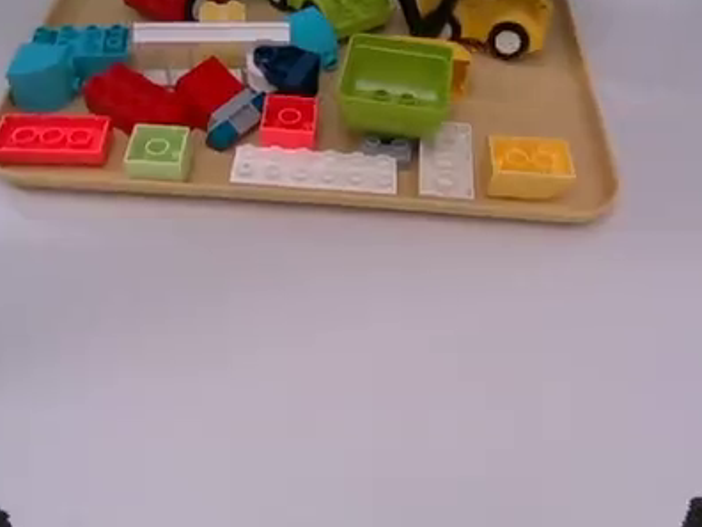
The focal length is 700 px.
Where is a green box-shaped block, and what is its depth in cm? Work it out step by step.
Position in the image: (392, 91)
Endpoints: (342, 80), (449, 94)
Span in the image = √((449 - 342)² + (94 - 80)²) = 108 px
Actual span ≈ 6.6 cm
Distance from the camera = focal length × actual span / span in the image = 700 × 6.6 / 108 = 42.8 cm
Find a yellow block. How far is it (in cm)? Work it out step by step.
Position in the image: (530, 167)
Endpoints: (492, 166), (574, 169)
Span in the image = √((574 - 492)² + (169 - 166)²) = 82 px
Actual span ≈ 4.8 cm
Distance from the camera = focal length × actual span / span in the image = 700 × 4.8 / 82 = 41.0 cm
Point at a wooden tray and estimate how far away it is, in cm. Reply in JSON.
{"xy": [539, 96], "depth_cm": 47.7}
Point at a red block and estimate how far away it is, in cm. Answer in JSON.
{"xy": [27, 137], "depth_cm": 41.3}
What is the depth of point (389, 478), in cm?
31.1
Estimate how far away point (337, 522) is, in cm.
29.9
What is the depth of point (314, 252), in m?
0.386
